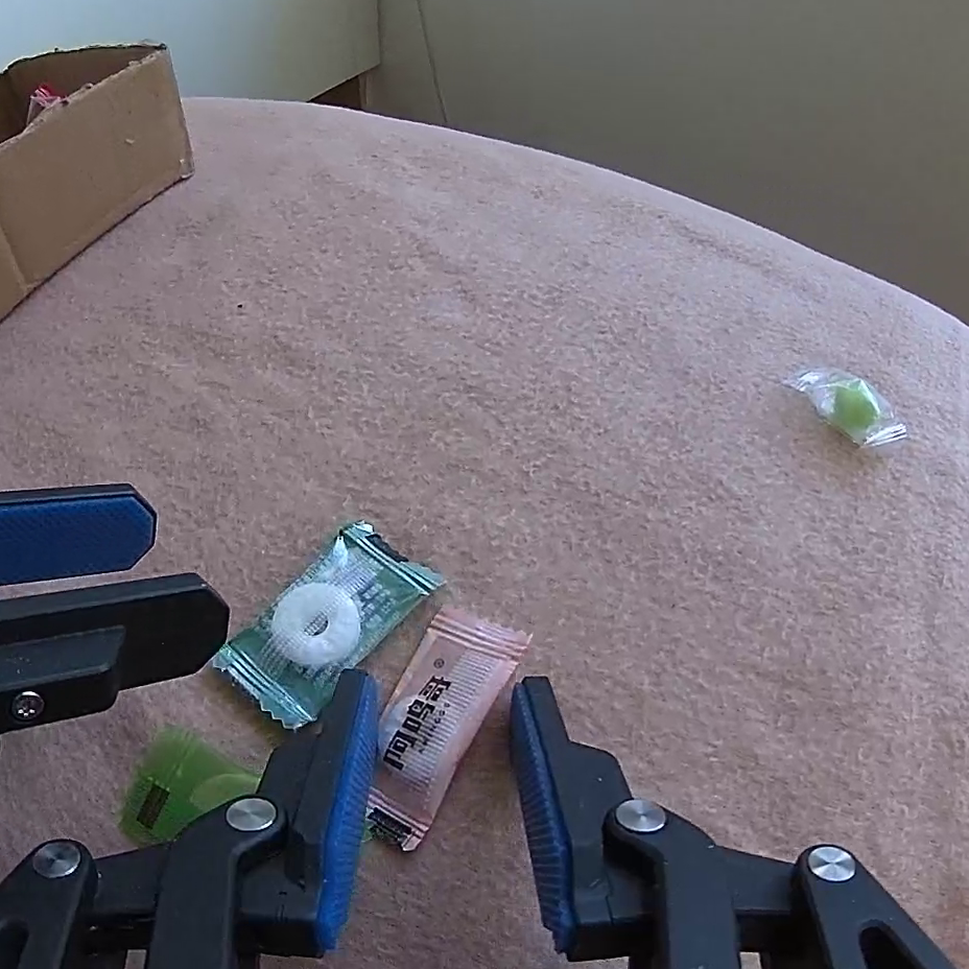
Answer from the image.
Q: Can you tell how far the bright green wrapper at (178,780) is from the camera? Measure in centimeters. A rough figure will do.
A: It's roughly 11 cm from the lens.
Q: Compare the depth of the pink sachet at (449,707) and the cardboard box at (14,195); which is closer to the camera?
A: The closer one is the pink sachet.
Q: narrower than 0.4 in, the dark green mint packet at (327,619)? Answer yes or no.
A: No.
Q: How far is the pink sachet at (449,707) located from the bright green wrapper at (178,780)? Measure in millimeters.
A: I'd say 56 mm.
